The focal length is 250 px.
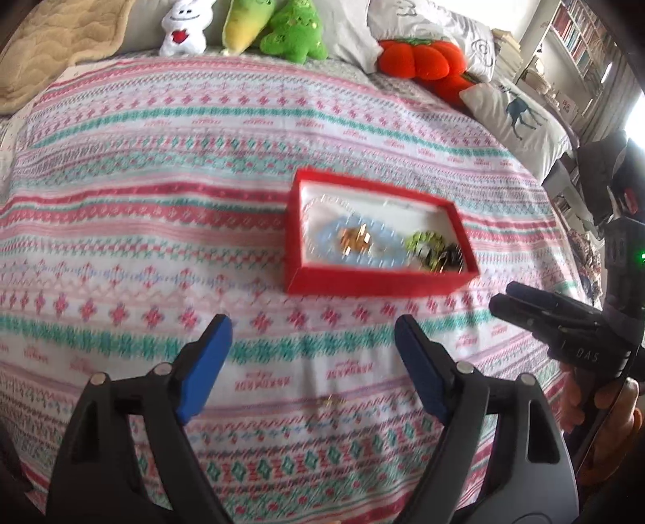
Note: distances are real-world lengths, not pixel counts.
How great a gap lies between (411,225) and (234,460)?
0.255m

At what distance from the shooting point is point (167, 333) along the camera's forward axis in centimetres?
14.5

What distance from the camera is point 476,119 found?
0.592 m

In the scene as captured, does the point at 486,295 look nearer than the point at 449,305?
No

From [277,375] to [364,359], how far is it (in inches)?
2.84

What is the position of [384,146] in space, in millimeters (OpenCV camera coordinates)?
(113, -168, 348)

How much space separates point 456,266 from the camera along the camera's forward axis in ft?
0.677

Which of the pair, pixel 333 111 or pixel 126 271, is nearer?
pixel 126 271

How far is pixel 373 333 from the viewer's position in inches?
7.84

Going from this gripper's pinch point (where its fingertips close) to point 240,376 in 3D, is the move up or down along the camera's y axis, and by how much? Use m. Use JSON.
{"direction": "down", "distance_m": 0.053}

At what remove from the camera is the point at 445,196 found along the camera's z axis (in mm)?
332

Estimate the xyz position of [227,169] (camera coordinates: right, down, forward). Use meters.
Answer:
(-0.087, -0.088, 0.235)

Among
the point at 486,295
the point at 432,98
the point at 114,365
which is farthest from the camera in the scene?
the point at 432,98

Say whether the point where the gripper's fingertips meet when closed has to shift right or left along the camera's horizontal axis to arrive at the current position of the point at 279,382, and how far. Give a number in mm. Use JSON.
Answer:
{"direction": "left", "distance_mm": 23}

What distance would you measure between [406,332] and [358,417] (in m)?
0.110

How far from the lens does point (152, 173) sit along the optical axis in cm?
20.1

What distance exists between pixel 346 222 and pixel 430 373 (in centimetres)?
14.6

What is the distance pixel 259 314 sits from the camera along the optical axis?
0.187 metres

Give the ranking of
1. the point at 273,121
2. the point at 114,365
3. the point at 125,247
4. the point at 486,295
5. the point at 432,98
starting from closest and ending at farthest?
the point at 114,365, the point at 125,247, the point at 486,295, the point at 273,121, the point at 432,98

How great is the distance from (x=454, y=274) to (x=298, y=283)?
0.439 feet

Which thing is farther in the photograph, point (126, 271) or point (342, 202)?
point (342, 202)

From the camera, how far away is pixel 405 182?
0.316 m

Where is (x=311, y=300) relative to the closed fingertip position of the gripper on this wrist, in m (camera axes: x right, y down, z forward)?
(0.000, 0.003, 0.075)

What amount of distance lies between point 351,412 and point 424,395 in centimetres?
11.3

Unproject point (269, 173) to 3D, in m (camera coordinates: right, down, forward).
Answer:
(-0.044, -0.085, 0.247)

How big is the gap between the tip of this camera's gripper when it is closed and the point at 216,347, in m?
0.055

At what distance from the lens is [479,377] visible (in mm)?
63
